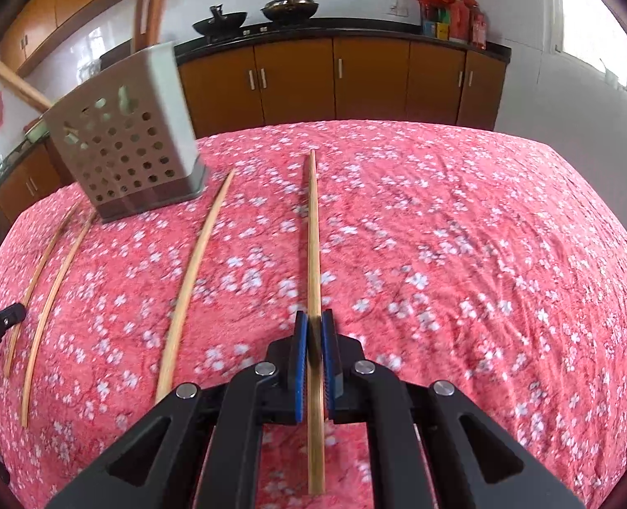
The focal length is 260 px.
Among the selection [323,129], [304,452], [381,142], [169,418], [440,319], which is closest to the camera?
[169,418]

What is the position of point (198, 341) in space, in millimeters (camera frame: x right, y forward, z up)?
(-65, 129, -49)

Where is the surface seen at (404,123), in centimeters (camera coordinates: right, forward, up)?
(13.1, 31.7, 18.8)

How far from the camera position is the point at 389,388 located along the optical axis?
0.067 metres

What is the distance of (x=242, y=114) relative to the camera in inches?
46.10

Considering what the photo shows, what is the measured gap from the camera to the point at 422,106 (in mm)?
1239

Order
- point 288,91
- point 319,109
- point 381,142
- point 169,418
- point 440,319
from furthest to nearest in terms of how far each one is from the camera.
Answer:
point 319,109 → point 288,91 → point 381,142 → point 440,319 → point 169,418

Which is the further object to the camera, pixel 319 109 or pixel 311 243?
pixel 319 109

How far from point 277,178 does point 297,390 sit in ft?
0.636

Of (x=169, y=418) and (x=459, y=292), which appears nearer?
(x=169, y=418)

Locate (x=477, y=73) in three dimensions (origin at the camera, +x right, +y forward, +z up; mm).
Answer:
(1012, 1028, 1123)

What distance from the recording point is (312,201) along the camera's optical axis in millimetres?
196

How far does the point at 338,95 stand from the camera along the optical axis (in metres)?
1.164

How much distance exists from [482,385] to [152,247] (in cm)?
24.6

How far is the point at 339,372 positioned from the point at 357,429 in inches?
1.88

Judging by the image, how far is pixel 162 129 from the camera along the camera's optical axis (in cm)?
16.1

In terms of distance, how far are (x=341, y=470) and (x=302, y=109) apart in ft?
4.663

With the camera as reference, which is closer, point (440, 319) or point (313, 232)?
point (440, 319)

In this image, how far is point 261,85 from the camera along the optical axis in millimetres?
1067

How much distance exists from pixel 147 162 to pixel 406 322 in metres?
0.234

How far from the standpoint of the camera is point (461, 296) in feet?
0.446

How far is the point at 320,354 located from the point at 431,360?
5.8cm

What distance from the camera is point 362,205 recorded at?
19.6 centimetres
